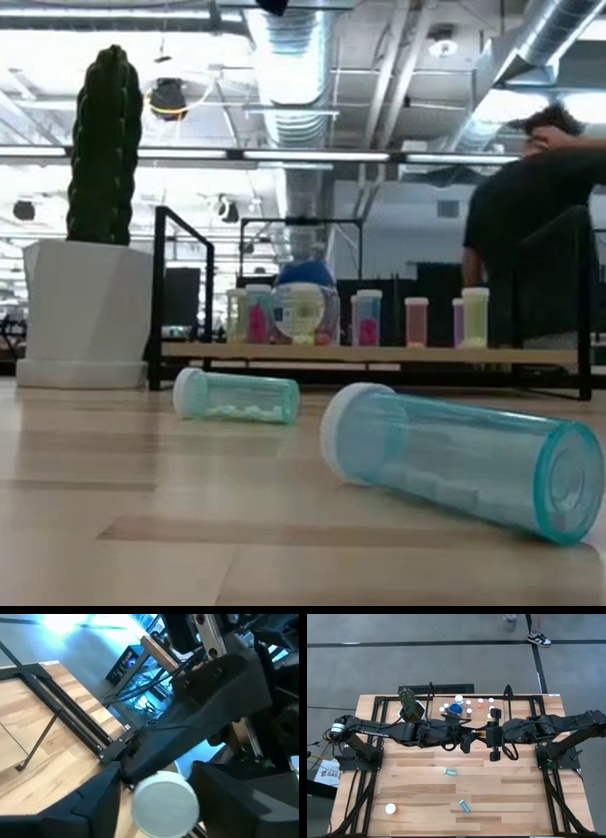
Ranking the round white cap near x=165, y=809 and the spot at x=145, y=656 by depth, the farther comes out as the spot at x=145, y=656.
The camera is separated from the spot at x=161, y=783 by 84 mm.
The z-distance from the camera to the spot at x=167, y=617 is 149 mm.
The round white cap near x=165, y=809 lies at a distance from the spot at x=167, y=617 of about 121 mm.
The spot at x=109, y=702 and the spot at x=35, y=735 are 1645 mm apart.
